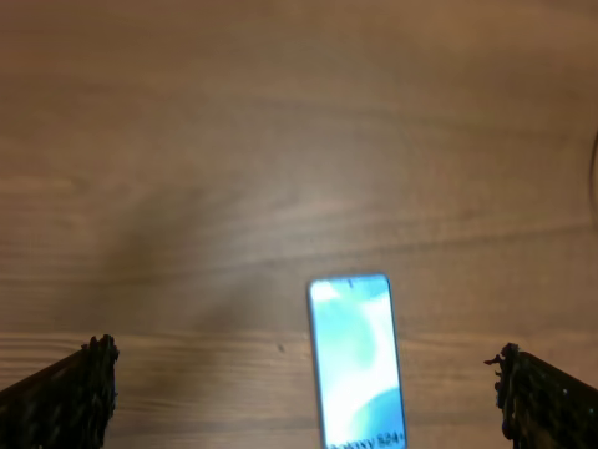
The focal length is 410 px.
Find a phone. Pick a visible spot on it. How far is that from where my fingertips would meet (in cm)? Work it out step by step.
Where the fingertips would meet: at (307, 369), depth ≈ 9.5 cm
Phone: at (355, 351), depth ≈ 35.7 cm
Ahead = object depth - fingertip depth = 35.7 - 9.5 = 26.2 cm
Right of the fingertips ≈ 4.0 cm
Down from the fingertips ≈ 7.7 cm
Total distance = √(ahead² + right² + down²) = √(26.2² + 4.0² + 7.7²) = 27.6 cm
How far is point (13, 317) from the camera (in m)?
0.307
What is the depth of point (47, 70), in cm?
33.1
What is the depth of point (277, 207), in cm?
36.2
